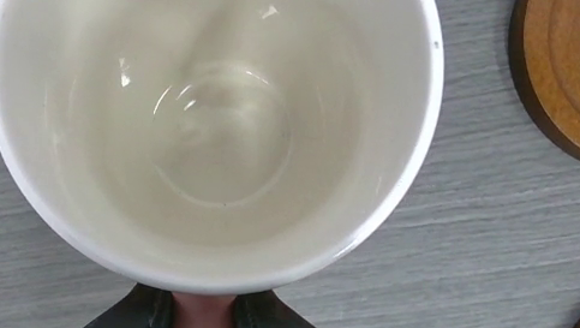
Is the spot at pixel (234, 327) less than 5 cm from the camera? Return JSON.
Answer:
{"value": false}
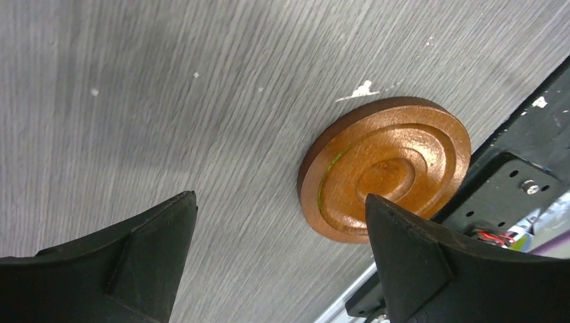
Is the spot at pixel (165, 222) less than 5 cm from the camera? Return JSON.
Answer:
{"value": false}
